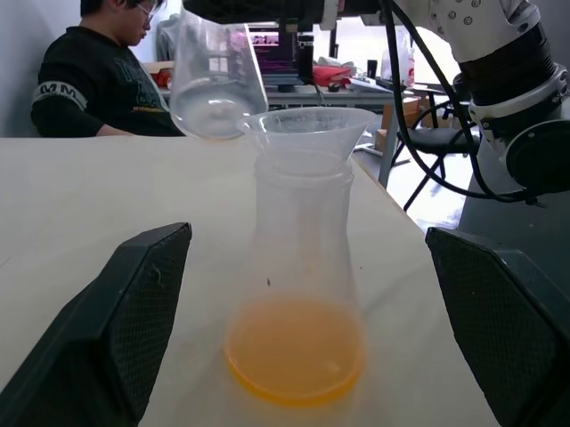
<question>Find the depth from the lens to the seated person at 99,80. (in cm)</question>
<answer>89.4 centimetres.</answer>
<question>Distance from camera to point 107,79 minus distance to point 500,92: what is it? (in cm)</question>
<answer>64.0 centimetres.</answer>
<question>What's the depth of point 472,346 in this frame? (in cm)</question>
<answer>7.6 centimetres.</answer>
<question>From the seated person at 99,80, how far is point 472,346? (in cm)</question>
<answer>103.8 centimetres.</answer>
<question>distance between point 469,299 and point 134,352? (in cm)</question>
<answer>7.0 centimetres.</answer>
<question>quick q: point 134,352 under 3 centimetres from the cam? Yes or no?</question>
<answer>No.</answer>
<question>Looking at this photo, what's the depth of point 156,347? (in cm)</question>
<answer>7.4 centimetres.</answer>
